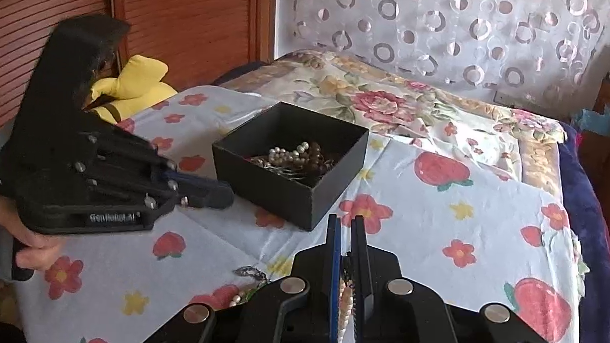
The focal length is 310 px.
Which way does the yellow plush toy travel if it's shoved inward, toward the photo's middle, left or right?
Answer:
Right
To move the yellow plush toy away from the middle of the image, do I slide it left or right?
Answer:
Left
